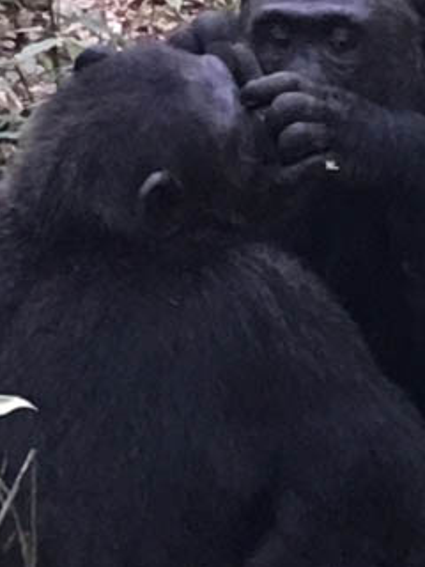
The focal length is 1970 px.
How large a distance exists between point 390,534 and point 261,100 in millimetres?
998

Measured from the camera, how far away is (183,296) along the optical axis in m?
4.14

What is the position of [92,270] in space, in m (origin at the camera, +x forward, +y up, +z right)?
(4.18, 0.03, -0.25)

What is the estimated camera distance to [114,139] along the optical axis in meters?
4.20

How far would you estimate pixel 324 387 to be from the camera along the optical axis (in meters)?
4.20

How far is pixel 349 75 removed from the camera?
185 inches

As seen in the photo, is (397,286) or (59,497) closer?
(59,497)

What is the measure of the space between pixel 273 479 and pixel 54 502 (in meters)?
0.48

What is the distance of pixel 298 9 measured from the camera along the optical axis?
4.68 meters

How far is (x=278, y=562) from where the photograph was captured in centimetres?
416

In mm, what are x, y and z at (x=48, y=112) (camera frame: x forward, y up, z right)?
(4376, 379, -364)

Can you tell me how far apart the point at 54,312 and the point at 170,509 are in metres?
0.48

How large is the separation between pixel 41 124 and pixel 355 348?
849mm

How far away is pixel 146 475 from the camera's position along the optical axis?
4087 mm

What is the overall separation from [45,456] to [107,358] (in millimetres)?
239

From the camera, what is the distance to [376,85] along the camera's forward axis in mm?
4719

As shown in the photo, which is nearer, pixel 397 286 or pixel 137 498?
pixel 137 498

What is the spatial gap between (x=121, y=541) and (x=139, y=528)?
4cm

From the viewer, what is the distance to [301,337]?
419 centimetres

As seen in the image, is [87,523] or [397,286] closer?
[87,523]

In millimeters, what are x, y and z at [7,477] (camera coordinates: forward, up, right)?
(4058, -400, -421)
